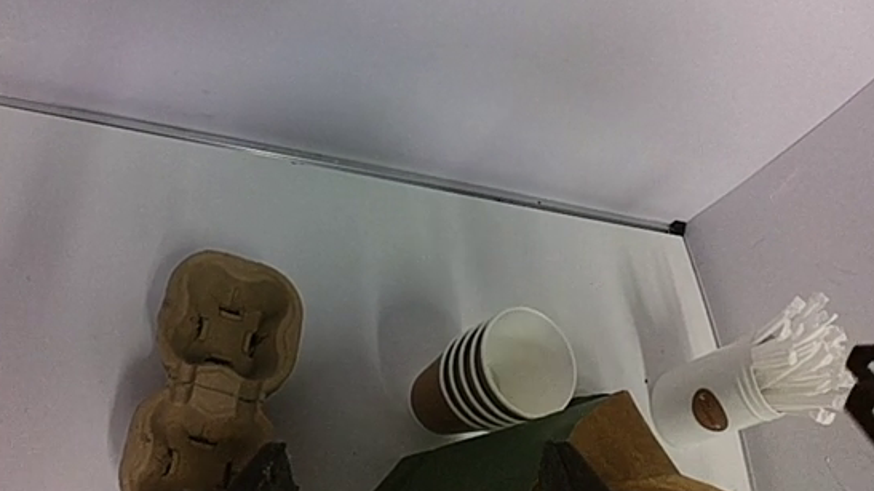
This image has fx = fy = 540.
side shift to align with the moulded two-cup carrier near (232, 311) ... 0.154 meters to the left.
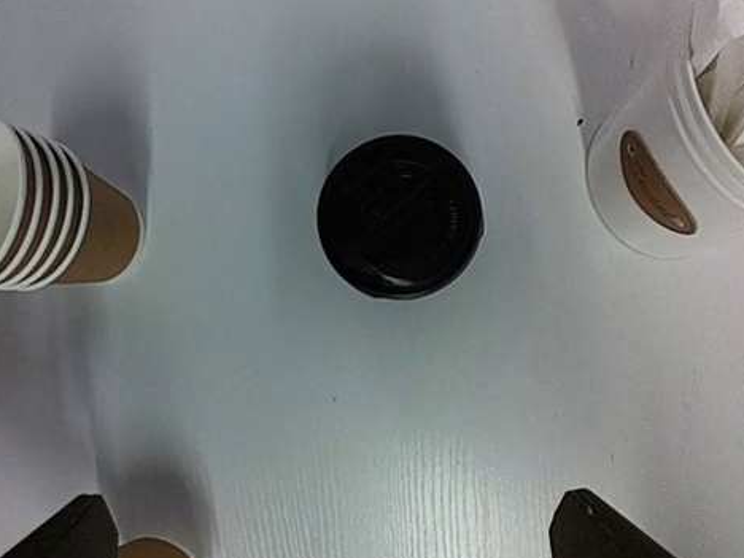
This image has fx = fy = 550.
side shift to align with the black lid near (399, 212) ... 0.036 meters to the right.
